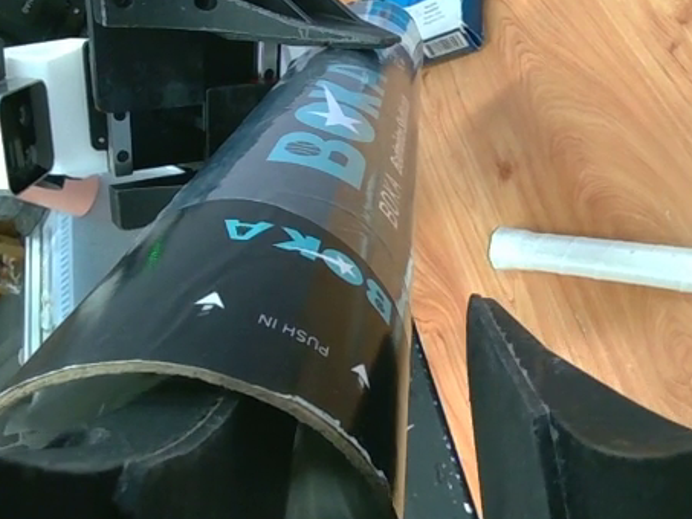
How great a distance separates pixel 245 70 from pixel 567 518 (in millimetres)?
290

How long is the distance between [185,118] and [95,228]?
2.000ft

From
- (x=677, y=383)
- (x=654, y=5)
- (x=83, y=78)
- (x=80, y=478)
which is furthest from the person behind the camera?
(x=654, y=5)

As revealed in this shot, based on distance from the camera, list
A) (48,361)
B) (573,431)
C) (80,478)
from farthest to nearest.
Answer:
(48,361), (573,431), (80,478)

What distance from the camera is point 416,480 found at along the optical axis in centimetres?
47.2

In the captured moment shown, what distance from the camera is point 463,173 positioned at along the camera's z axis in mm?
513

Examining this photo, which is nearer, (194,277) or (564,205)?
(194,277)

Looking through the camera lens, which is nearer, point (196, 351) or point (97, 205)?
point (196, 351)

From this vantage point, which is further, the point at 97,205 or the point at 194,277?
the point at 97,205

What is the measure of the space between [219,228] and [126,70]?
0.195 m

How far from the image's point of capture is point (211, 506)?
77 mm

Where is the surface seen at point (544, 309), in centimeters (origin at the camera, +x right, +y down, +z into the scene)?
(13.5, 3.3, 44.0)

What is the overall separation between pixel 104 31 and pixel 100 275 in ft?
1.997

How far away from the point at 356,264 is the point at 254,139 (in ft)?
0.196

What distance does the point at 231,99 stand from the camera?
31.8cm

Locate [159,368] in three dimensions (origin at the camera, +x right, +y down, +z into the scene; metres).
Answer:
(-0.024, 0.014, 0.088)

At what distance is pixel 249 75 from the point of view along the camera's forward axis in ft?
1.062

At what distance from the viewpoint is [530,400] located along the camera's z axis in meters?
0.085

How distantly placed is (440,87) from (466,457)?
298mm

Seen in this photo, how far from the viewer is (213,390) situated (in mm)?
92

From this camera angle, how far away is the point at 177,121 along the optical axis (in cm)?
31.7

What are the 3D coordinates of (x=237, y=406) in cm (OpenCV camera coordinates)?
(-1.4, 1.9, 8.9)

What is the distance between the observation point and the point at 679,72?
415 mm
